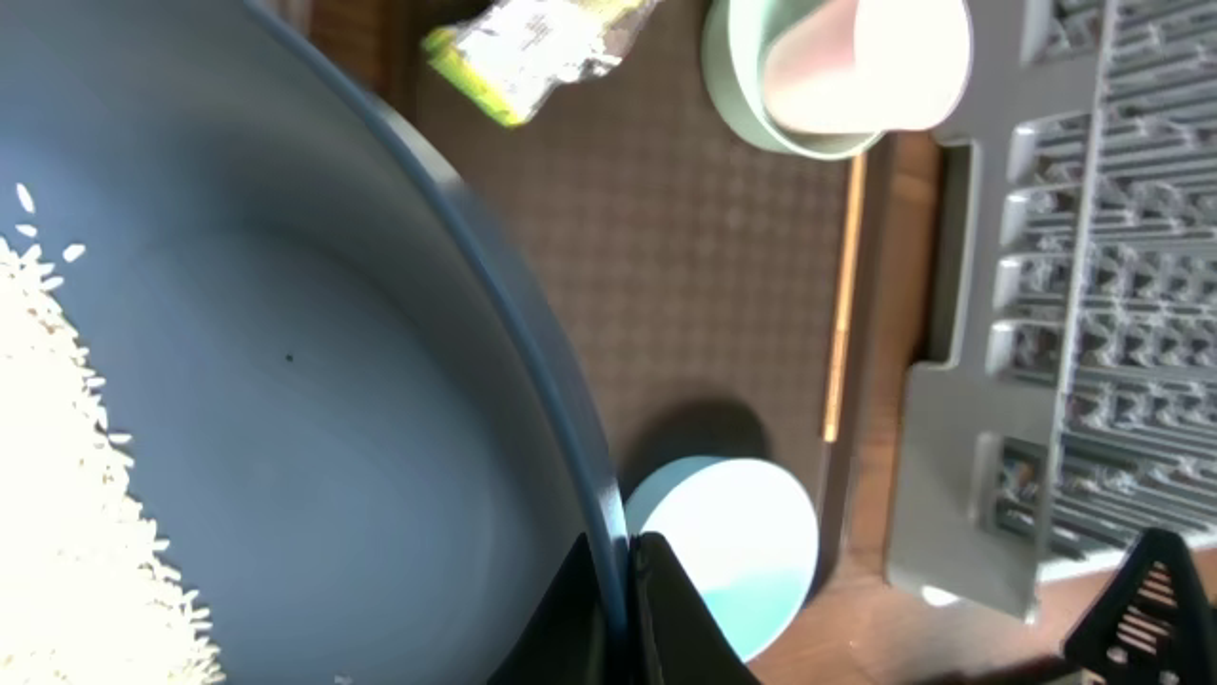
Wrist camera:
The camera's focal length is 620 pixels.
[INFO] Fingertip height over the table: 23 cm.
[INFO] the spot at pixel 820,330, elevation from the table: 0 cm.
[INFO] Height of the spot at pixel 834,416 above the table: 0 cm.
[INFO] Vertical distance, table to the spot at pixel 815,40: 6 cm.
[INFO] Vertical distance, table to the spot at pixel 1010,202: 5 cm.
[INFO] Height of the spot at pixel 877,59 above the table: 9 cm.
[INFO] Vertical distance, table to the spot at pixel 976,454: 5 cm.
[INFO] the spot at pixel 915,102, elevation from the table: 8 cm.
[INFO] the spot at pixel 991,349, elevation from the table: 5 cm.
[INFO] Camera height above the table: 31 cm.
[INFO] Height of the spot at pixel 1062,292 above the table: 9 cm.
